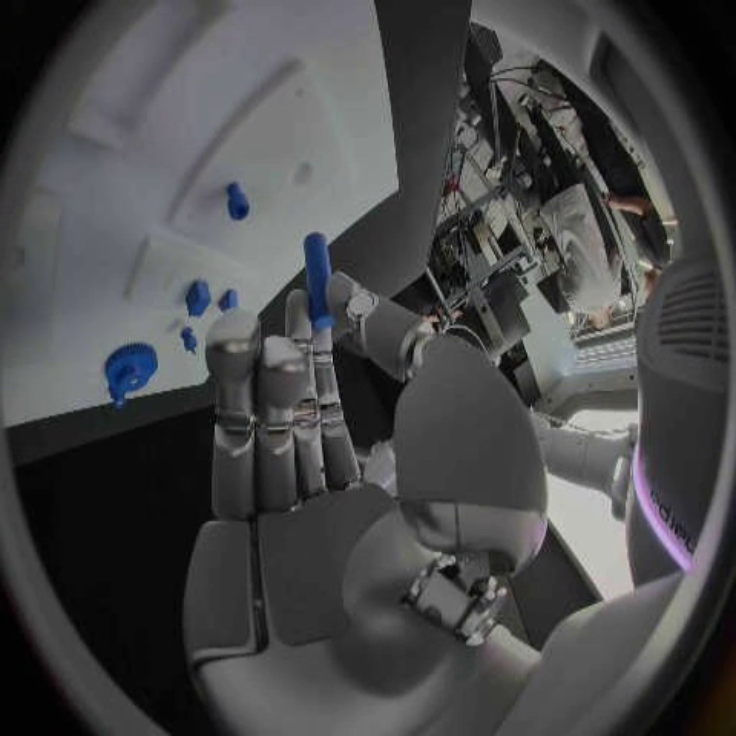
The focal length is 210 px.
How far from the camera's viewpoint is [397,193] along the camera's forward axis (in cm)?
21.4

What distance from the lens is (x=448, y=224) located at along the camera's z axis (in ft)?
3.457

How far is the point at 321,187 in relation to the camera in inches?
5.78

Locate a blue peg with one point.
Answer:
[318, 275]

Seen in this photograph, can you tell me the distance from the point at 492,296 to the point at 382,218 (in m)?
1.205

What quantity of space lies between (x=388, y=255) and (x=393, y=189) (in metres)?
0.157

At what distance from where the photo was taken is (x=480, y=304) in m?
1.076

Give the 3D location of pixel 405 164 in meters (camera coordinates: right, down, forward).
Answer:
(0.046, -0.171, 0.177)

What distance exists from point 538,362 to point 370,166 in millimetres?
4017

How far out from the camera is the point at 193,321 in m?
0.175

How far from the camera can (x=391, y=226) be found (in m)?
0.275

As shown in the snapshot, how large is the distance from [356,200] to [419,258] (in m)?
0.316

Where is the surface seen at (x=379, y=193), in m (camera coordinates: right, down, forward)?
(0.019, -0.152, 0.197)

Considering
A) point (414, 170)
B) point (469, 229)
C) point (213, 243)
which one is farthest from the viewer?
point (469, 229)

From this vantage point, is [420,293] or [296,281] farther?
[420,293]

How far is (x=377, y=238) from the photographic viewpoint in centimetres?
28.6

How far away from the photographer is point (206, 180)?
3.21 inches

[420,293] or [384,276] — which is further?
[420,293]
